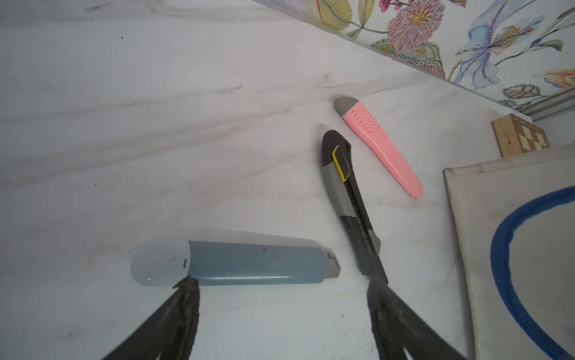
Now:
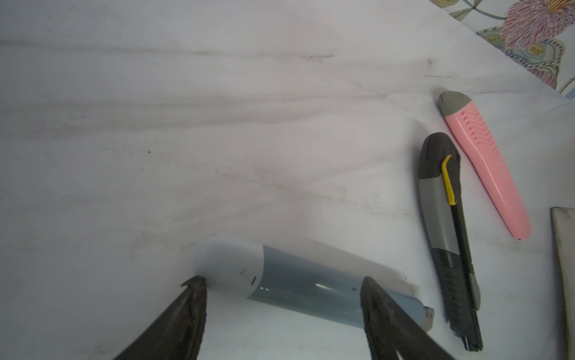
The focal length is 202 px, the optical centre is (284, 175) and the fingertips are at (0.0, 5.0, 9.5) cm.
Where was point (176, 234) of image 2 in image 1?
[123, 241]
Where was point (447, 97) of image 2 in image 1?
[339, 102]
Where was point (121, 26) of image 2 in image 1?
[63, 96]
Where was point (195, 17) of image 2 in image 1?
[123, 78]
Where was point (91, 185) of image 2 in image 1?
[50, 216]
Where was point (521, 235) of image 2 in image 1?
[416, 195]
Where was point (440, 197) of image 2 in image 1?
[335, 177]
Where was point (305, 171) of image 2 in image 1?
[226, 177]
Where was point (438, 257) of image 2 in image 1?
[343, 222]
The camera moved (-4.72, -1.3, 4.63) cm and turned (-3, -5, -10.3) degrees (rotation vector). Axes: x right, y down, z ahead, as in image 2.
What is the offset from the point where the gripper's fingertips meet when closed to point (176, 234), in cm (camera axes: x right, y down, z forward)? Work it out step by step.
Same point in image 1: (123, 241)
Lens distortion: small
Without the rotation = (123, 241) rotated by (3, 5, 10.3) degrees = (144, 200)
Disparity in y = 200 - 234 = -34 px
Pixels from centre = 200 - 175 = 25 px
Depth = (focal length × move down - pixels from centre × move ahead) / disparity = (202 × (-1.3) - 25 × 4.63) / (-34) = (-262.6 - 115.75) / (-34) = -378.35 / (-34) = 11.1 cm
Right of the camera ≈ -6.0 cm
Down from the camera ≈ 3.0 cm
Offset = (right, down, depth) - fingertips = (-6.0, 3.0, 11.1) - (0.0, 5.0, 9.5) = (-6.0, -2.0, 1.6) cm
Between the fingers? no
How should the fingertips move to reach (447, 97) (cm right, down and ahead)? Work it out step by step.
Same point in image 1: (339, 102)
Lens distortion: small
Without the rotation = (339, 102) rotated by (3, 5, 10.3) degrees = (374, 101)
Disparity in x = 374 - 447 = -73 px
Pixels from centre = 374 - 284 = 90 px
Depth = (focal length × move right - pixels from centre × move ahead) / disparity = (202 × (-4.72) - 90 × 4.63) / (-73) = (-953.44 - 416.7) / (-73) = -1370.14 / (-73) = 18.8 cm
Right of the camera ≈ 15.2 cm
Down from the camera ≈ -6.8 cm
Offset = (right, down, depth) - fingertips = (15.2, -6.8, 18.8) - (0.0, 5.0, 9.5) = (15.2, -11.8, 9.3) cm
Between the fingers? no
